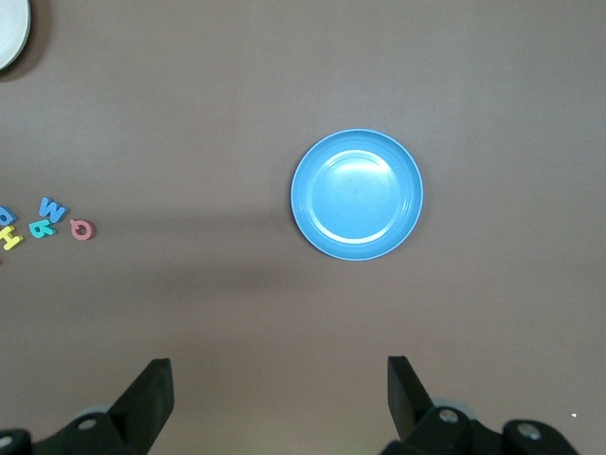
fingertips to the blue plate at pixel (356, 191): 17.0 inches.
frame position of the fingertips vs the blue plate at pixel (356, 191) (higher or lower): Lower.
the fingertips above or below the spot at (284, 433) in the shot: Above.
